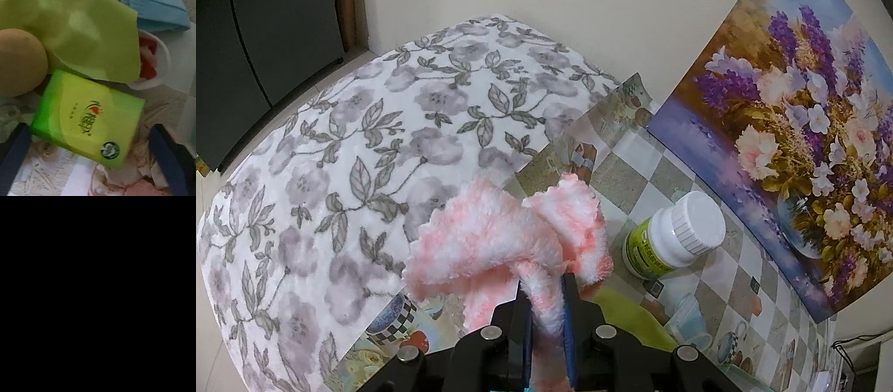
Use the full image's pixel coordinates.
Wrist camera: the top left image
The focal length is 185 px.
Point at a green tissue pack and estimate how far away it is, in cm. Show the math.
Position in the image: (85, 118)
Endpoints: (39, 102), (134, 136)
Apparent size = sqrt((134 - 39)^2 + (136 - 102)^2) = 101 px
Real size ≈ 6.2 cm
Depth = focal length * real size / apparent size = 185 * 6.2 / 101 = 11.4 cm
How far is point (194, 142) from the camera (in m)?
0.112
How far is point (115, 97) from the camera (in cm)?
11.1
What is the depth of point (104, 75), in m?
0.112
